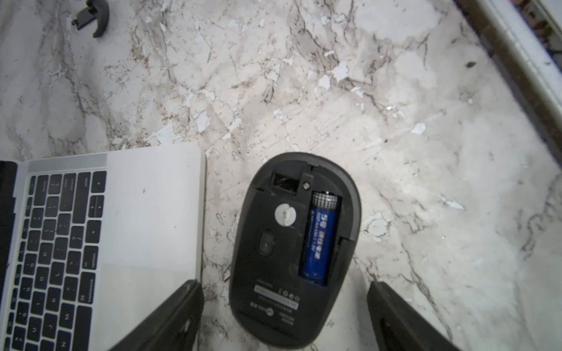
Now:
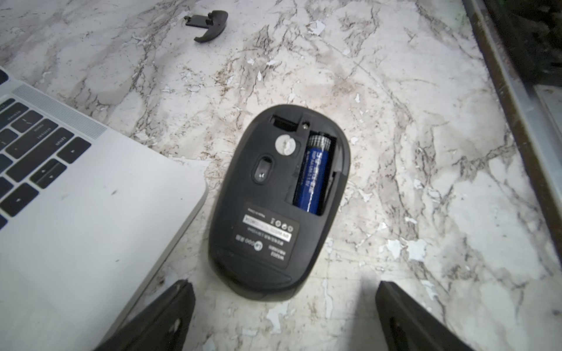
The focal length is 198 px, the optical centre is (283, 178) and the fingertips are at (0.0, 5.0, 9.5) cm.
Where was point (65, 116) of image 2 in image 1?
[74, 164]
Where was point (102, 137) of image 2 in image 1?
[109, 161]
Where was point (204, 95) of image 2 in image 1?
[135, 77]
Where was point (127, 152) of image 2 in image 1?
[130, 160]
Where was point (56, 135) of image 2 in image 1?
[80, 180]
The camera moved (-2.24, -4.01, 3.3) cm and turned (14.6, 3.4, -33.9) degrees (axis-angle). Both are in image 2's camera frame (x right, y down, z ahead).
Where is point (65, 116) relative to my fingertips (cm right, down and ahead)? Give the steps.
In image 1: (74, 164)
Lens distortion: small, but non-square pixels can throw off triangulation
Estimated depth ≈ 15.1 cm
Right of the camera ≈ -16.8 cm
Down from the camera ≈ -4.5 cm
From the fingertips = (right, down, depth) − fingertips = (-16.8, -4.5, 15.1) − (0.0, 5.0, 9.5) = (-16.8, -9.5, 5.6) cm
Between the fingers? no
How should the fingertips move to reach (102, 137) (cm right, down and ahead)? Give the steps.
In image 1: (109, 161)
Lens distortion: small, but non-square pixels can throw off triangulation
Estimated depth ≈ 14.1 cm
Right of the camera ≈ -13.0 cm
Down from the camera ≈ -2.7 cm
From the fingertips = (right, down, depth) − fingertips = (-13.0, -2.7, 14.1) − (0.0, 5.0, 9.5) = (-13.0, -7.7, 4.6) cm
Between the fingers? no
